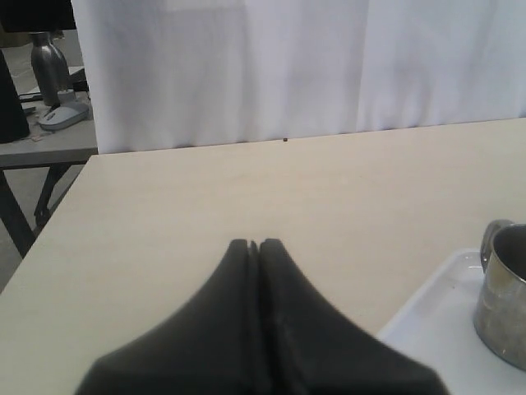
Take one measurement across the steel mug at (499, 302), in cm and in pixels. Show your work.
Physical span ≈ 10.7 cm
Opposite edges: (499, 228), (499, 357)
Span in the image = 357 - 228 = 129 px
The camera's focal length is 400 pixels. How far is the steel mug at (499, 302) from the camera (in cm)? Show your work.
Depth = focal length × physical span / span in the image = 400 × 10.7 / 129 = 33.2 cm
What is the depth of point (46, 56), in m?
1.151
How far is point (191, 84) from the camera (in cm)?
69.7
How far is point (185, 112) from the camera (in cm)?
72.1
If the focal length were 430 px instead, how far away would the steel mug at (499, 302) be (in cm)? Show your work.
Depth = focal length × physical span / span in the image = 430 × 10.7 / 129 = 35.7 cm
